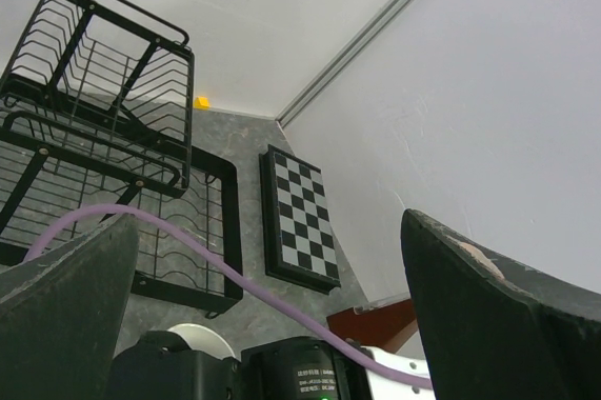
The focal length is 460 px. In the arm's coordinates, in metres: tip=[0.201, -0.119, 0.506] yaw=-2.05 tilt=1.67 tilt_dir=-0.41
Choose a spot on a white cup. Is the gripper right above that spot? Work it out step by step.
White cup: pixel (202, 339)
Where the gripper would land: below the picture
Gap right in the picture ≈ 0.146 m
Gap up in the picture ≈ 0.125 m
Picture right, in the arm's axes = (cos(yaw), sin(yaw)) = (cos(-2.05), sin(-2.05)) = (-0.461, -0.887)
Picture up, in the arm's axes = (-sin(yaw), cos(yaw)) = (0.887, -0.461)
Move = gap right × picture right + gap up × picture up = 0.146 × (-0.461, -0.887) + 0.125 × (0.887, -0.461) = (0.044, -0.187) m
Target = tip + move = (0.201, -0.119) + (0.044, -0.187) = (0.245, -0.306) m
Length of the move = √(0.044² + (-0.187)²) = 0.192 m
Lined up (within 0.02 m)? 0.192 ≥ 0.02, so no
